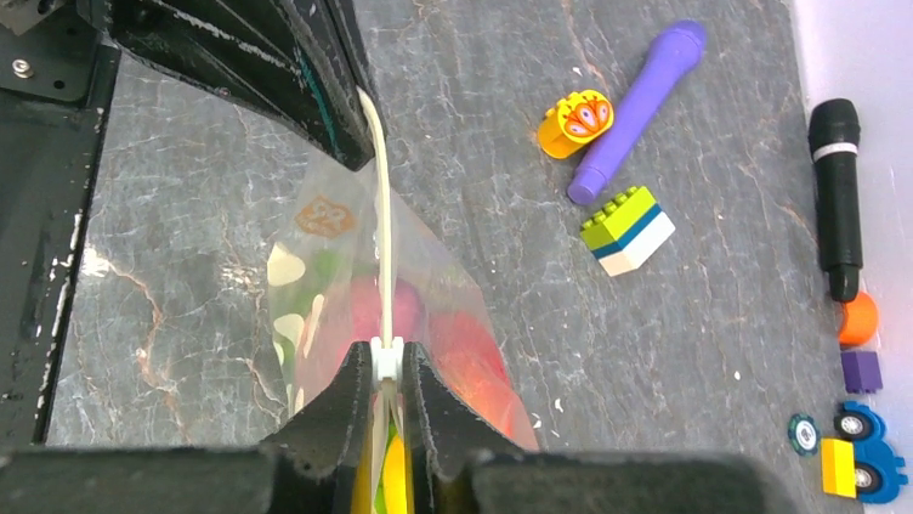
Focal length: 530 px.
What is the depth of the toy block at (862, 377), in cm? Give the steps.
Real size: about 4.2 cm
Opposite edges: (862, 351), (862, 393)
Size in pixels = 393 - 351 = 42 px
Depth = focal length * real size / size in pixels = 530 * 4.2 / 42 = 53.0 cm
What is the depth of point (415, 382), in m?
0.108
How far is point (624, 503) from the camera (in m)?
0.032
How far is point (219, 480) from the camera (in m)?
0.033
